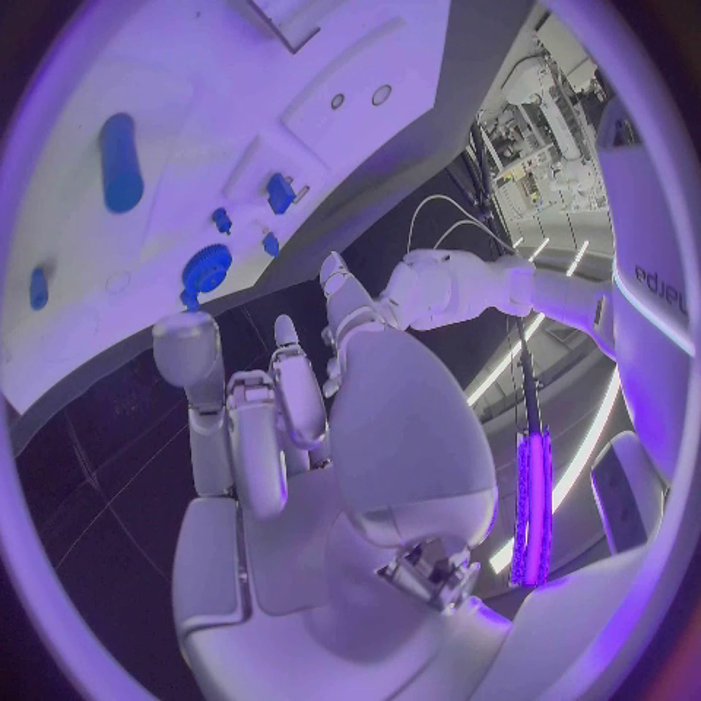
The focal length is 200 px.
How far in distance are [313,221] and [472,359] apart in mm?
1266

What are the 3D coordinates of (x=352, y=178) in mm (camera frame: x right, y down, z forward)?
(14, -209, 257)

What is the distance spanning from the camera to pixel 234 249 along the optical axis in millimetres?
208

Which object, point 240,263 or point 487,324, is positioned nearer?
point 240,263

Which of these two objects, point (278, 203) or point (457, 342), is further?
point (457, 342)

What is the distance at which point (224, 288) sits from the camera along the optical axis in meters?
0.272

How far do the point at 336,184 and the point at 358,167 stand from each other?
3.7 centimetres

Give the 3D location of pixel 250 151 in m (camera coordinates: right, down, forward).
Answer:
(-0.069, -0.118, 0.108)

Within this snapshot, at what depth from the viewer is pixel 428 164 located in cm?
37.5

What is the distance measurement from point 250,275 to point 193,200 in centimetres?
21.3

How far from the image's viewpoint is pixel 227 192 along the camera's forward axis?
0.124 meters

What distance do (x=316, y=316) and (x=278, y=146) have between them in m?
0.901

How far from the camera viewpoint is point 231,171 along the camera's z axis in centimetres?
11.3

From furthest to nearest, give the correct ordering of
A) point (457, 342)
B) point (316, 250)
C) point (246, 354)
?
point (457, 342)
point (246, 354)
point (316, 250)

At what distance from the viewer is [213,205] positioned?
0.128 metres

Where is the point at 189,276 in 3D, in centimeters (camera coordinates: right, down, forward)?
(-15.8, -6.0, 15.9)

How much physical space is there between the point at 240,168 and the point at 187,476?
30.49 inches

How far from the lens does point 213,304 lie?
29.6 cm

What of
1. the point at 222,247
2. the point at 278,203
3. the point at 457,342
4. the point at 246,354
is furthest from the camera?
the point at 457,342

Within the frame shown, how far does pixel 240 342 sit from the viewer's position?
0.885 m

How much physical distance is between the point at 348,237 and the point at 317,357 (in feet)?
1.984

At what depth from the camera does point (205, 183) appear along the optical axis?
102 millimetres

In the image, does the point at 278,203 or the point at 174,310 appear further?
the point at 174,310
